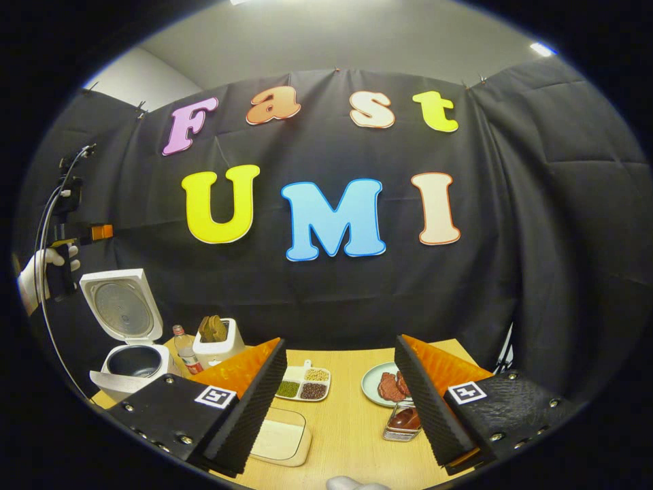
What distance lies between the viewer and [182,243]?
2.368 ft

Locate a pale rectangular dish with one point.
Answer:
(279, 439)

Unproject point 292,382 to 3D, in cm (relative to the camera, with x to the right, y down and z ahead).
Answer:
(-9.7, 41.3, 47.2)

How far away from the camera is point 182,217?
716mm

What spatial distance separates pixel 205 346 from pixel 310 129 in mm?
856

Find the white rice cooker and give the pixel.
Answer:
(129,367)

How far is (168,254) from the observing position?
2.365 feet

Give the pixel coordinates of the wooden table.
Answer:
(349, 422)

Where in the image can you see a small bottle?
(184, 350)

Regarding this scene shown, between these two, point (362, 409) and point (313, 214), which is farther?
point (313, 214)

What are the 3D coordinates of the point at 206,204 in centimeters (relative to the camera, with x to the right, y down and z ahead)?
(-44.5, -17.1, 71.0)

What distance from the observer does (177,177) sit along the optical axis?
70.9cm

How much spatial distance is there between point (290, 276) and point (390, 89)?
992 millimetres

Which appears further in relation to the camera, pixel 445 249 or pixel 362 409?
pixel 445 249

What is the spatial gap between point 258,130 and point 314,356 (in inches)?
36.87

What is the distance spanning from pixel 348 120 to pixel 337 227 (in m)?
0.475

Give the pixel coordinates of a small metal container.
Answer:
(403, 423)

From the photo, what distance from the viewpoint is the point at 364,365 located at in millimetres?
546

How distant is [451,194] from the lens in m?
0.720

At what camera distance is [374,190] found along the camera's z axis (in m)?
0.724

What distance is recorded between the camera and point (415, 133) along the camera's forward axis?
0.713m

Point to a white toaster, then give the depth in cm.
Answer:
[218, 344], 45.1 cm
